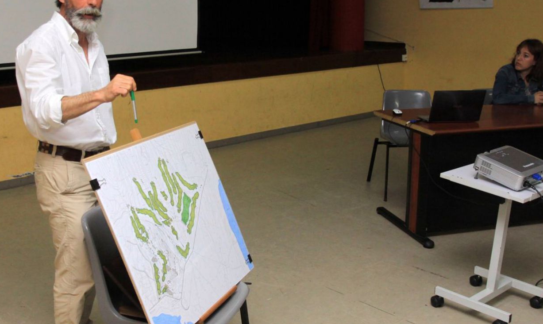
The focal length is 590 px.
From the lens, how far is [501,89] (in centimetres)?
401

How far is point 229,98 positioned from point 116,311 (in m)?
3.86

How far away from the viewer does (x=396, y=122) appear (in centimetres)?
353

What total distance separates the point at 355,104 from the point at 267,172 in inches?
89.1

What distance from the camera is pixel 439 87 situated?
6820 millimetres

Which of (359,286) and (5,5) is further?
(5,5)

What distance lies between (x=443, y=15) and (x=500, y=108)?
303cm

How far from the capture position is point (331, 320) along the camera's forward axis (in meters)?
2.61

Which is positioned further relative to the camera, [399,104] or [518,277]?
[399,104]

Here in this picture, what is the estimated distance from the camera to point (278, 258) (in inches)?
127

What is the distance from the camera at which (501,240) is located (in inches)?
104

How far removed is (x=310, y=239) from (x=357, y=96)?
3.49 m

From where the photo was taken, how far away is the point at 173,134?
1.99 meters

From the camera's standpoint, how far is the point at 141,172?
1813mm

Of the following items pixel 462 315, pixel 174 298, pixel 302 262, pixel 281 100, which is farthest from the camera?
pixel 281 100

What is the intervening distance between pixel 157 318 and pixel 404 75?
588 cm

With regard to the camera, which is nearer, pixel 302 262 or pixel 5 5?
pixel 302 262

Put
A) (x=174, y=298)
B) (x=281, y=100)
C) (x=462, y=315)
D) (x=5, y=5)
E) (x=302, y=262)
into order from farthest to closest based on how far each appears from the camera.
(x=281, y=100)
(x=5, y=5)
(x=302, y=262)
(x=462, y=315)
(x=174, y=298)

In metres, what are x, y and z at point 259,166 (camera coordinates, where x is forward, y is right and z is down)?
(4.94, -0.10, 0.03)

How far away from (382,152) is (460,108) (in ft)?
6.45

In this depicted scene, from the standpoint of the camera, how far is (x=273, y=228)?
3631 millimetres

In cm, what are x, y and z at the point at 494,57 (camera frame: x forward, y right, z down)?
(622, 235, -110)

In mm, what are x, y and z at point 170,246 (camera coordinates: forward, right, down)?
(1853, -318, 266)
